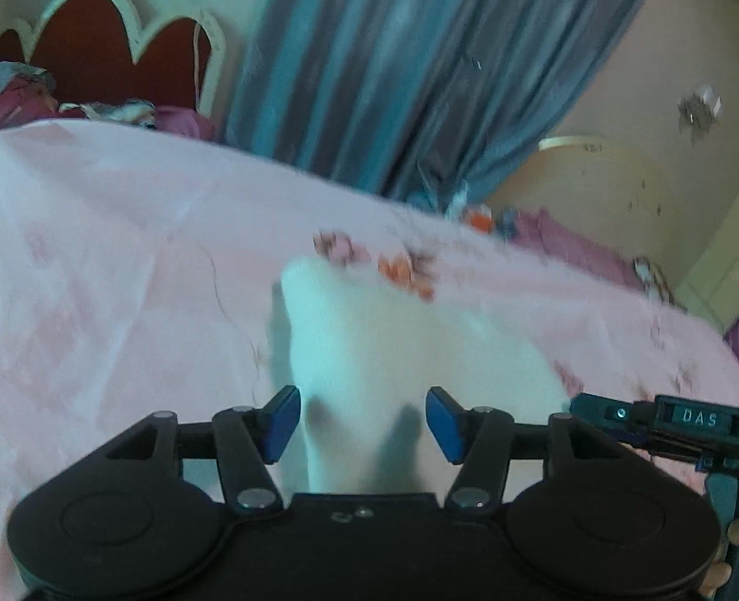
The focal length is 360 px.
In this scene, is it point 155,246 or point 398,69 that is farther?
point 398,69

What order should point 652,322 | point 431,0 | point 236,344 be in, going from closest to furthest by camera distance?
point 236,344 → point 652,322 → point 431,0

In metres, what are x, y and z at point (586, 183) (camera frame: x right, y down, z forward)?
(1.109, -0.601, 1.548)

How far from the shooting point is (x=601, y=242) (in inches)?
70.14

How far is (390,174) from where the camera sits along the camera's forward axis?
4.753 feet

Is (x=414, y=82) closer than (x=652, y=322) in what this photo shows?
No

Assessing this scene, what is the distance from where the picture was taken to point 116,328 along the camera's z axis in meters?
0.186

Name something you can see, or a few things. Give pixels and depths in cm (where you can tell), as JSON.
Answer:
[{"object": "red scalloped headboard", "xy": [105, 59], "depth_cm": 94.2}, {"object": "bed", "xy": [105, 269], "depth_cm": 20.4}, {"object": "white garment", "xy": [373, 367]}]

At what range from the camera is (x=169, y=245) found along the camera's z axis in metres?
0.243

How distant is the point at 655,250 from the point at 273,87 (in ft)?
7.895

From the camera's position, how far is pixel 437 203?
58.10 inches

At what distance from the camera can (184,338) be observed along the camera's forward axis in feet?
0.668

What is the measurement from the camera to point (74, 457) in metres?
0.123

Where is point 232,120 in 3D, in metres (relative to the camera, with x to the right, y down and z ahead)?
(-0.541, -0.717, 1.245)

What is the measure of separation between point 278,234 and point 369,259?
0.085 m

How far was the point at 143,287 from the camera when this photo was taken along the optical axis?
0.696ft

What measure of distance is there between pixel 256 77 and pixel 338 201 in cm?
111.0

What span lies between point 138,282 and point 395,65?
4.359 ft
